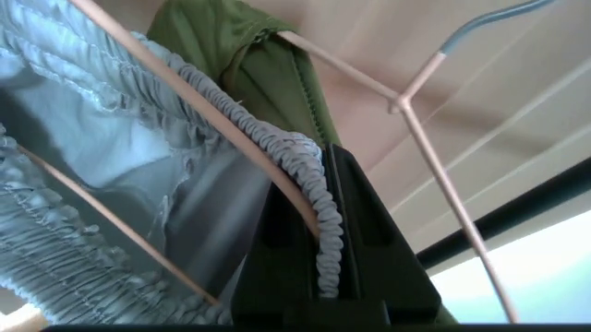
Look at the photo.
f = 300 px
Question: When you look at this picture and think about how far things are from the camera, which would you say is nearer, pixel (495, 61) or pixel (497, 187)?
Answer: pixel (495, 61)

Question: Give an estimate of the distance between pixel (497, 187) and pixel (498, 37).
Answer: 0.443 m

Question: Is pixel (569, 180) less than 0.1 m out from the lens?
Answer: no

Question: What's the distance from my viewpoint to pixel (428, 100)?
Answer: 0.465 m

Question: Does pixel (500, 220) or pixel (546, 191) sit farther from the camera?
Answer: pixel (500, 220)

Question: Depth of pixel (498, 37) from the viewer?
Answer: 0.377 m

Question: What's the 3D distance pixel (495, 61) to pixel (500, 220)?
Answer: 0.252 m

